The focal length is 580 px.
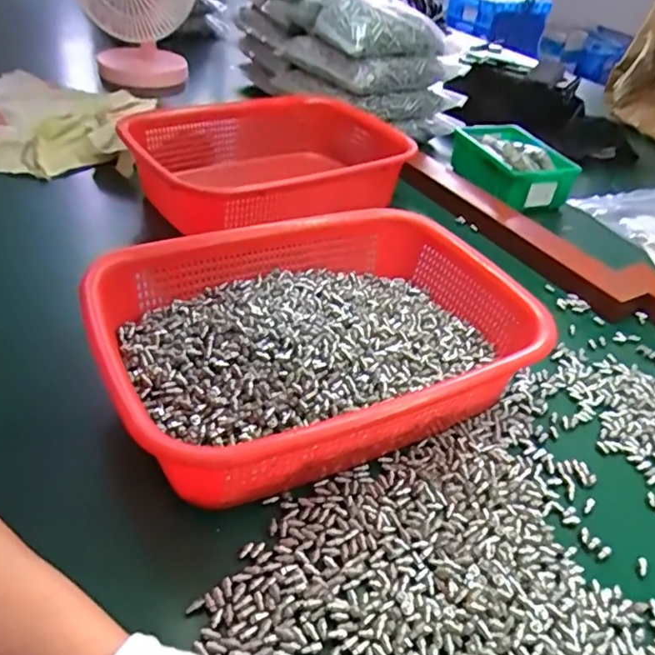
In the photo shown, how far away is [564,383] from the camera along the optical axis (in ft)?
1.468

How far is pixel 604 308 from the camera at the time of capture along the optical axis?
53.6cm

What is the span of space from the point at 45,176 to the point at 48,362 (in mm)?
423

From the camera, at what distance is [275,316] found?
1.291ft

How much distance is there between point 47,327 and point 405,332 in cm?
68.6

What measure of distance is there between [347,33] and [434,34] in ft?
0.435

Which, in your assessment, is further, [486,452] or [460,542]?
[486,452]

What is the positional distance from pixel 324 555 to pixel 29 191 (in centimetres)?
54.8

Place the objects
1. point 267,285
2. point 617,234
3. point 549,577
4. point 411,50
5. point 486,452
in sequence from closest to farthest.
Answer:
1. point 549,577
2. point 486,452
3. point 267,285
4. point 617,234
5. point 411,50

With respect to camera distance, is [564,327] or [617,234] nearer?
[564,327]

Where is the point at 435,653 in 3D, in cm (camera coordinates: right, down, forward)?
(5.2, 15.8, 27.9)

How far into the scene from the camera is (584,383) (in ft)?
1.472

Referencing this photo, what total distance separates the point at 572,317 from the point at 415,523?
11.36 inches

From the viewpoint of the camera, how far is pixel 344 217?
482mm

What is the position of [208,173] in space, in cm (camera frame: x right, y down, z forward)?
(-14.3, -18.6, 69.7)

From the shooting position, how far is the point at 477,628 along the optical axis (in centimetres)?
28.7

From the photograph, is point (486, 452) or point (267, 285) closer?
point (486, 452)

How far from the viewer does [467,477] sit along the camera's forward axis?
361 mm

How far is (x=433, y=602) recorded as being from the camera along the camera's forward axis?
297 millimetres

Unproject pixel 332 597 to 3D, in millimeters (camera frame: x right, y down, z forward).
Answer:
(3, 138, 295)

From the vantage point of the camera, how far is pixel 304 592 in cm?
29.5

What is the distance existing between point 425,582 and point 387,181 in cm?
42.9

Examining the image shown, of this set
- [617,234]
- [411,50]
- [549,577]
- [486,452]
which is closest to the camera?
[549,577]
